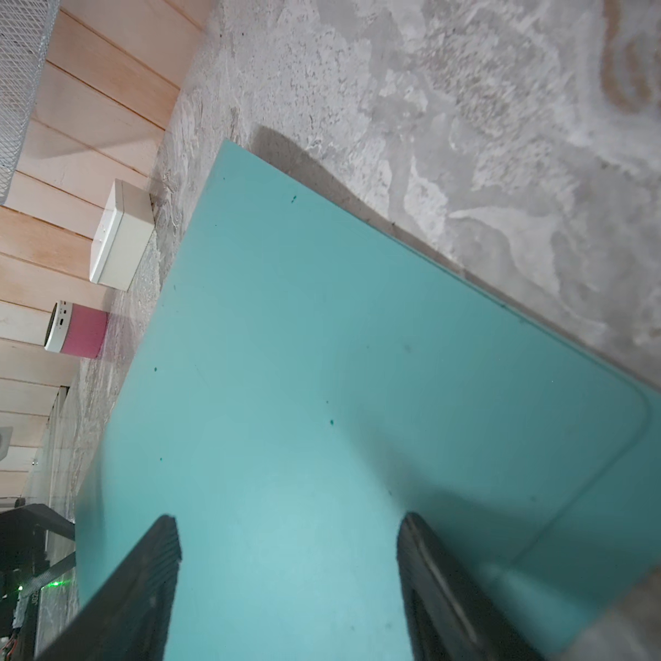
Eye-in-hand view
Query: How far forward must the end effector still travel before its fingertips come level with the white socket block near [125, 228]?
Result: About 324 millimetres, forward only.
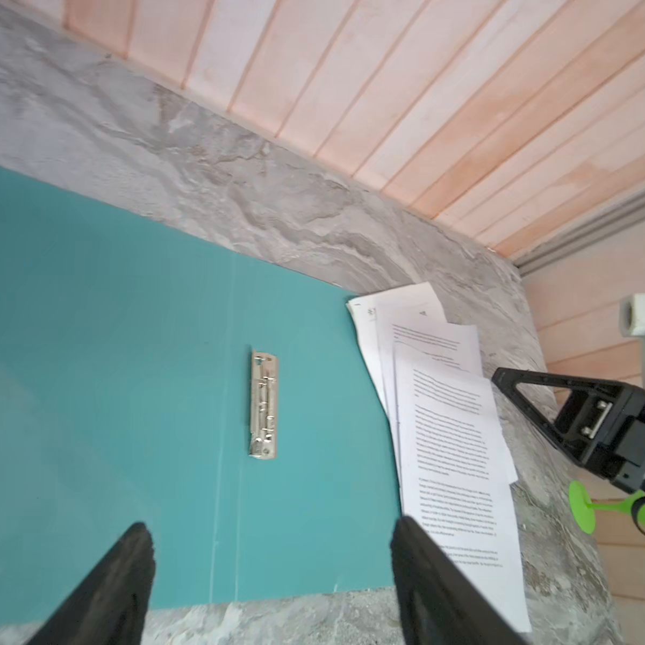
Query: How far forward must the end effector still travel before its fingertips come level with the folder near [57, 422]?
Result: About 154 millimetres, forward only.
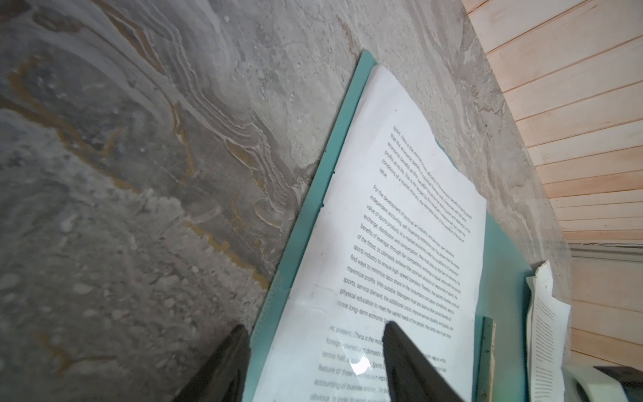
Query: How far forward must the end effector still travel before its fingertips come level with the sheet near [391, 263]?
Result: About 63 millimetres, forward only.
